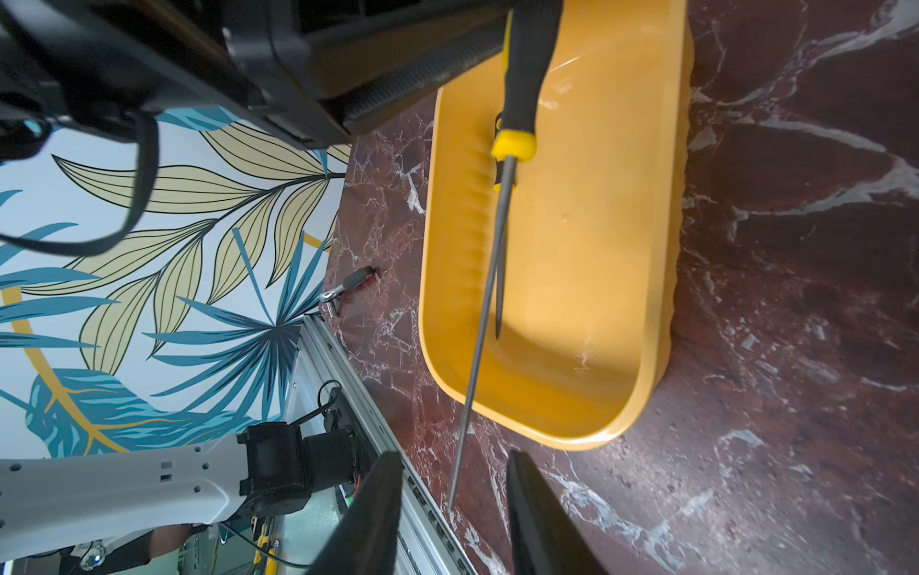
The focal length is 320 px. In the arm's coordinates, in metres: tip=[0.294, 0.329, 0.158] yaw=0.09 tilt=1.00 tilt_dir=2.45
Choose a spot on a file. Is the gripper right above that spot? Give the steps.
File: at (522, 85)
Where the gripper would land: (590, 421)
Error right in the image: about 0.025 m, ignoring height (the point only appears left of the landing spot because of the viewpoint)
Error up in the image: about 0.104 m
Image right, in the arm's axes = (cos(yaw), sin(yaw)) = (cos(0.09), sin(0.09)) = (0.996, 0.090)
Image up, in the arm's axes = (-sin(yaw), cos(yaw)) = (-0.090, 0.996)
Move = error right * image right + error up * image up = 0.025 * (0.996, 0.090) + 0.104 * (-0.090, 0.996) = (0.016, 0.106) m
New position = tip + move = (0.294, 0.329) + (0.016, 0.106) = (0.310, 0.435) m
Distance to move = sqrt(0.016^2 + 0.106^2) = 0.107 m
Lined up (within 0.02 m)? 0.107 >= 0.02, so no
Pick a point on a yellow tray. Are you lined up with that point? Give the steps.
Yellow tray: at (597, 224)
Where the gripper would land: (590, 421)
Error right in the image: about -0.012 m, ignoring height (the point only appears right of the landing spot because of the viewpoint)
Error up in the image: about 0.107 m
Image right, in the arm's axes = (cos(yaw), sin(yaw)) = (cos(0.09), sin(0.09)) = (0.996, 0.090)
Image up, in the arm's axes = (-sin(yaw), cos(yaw)) = (-0.090, 0.996)
Move = error right * image right + error up * image up = -0.012 * (0.996, 0.090) + 0.107 * (-0.090, 0.996) = (-0.022, 0.105) m
New position = tip + move = (0.294, 0.329) + (-0.022, 0.105) = (0.272, 0.434) m
Distance to move = sqrt((-0.022)^2 + 0.105^2) = 0.107 m
Lined up (within 0.02 m)? 0.107 >= 0.02, so no
